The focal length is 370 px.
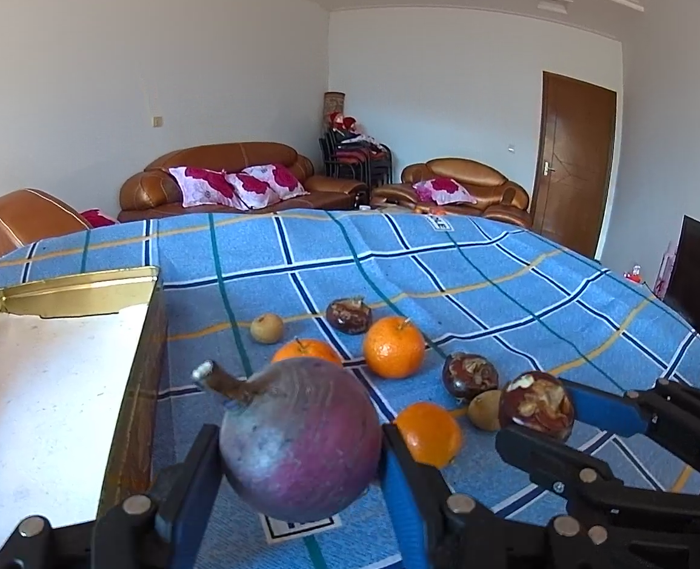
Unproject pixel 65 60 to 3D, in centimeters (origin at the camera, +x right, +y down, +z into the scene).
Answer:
(-176.0, -161.2, 158.0)

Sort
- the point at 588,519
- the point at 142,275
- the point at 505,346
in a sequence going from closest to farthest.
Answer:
the point at 588,519
the point at 142,275
the point at 505,346

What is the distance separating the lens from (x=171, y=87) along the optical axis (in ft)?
7.976

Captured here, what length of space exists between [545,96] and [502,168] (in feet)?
3.527

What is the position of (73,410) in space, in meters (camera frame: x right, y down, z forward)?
(-0.181, 0.078, 0.184)

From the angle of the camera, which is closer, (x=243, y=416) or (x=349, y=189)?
(x=243, y=416)

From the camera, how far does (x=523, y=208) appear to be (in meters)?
3.437

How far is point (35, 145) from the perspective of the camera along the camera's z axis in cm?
160.0

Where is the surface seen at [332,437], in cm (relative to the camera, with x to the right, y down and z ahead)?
(-0.4, 3.8, 8.8)

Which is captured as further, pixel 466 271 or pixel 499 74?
pixel 499 74

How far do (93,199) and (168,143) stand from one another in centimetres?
77.5

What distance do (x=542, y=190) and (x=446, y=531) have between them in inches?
174.68

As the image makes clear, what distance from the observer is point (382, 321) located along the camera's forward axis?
0.271 metres

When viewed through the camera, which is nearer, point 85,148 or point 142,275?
point 142,275

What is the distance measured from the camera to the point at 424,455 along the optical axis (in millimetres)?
176

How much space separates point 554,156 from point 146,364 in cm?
444.4

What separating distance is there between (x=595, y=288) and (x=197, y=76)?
325.4cm

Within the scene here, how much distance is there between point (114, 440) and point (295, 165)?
11.979 feet

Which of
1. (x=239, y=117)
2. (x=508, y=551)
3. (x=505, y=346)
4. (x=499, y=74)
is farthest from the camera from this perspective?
(x=499, y=74)

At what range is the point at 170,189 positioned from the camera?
224.1 centimetres

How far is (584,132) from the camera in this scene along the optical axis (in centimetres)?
330.6

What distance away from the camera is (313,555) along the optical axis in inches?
5.21

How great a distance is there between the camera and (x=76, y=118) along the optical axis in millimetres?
1816
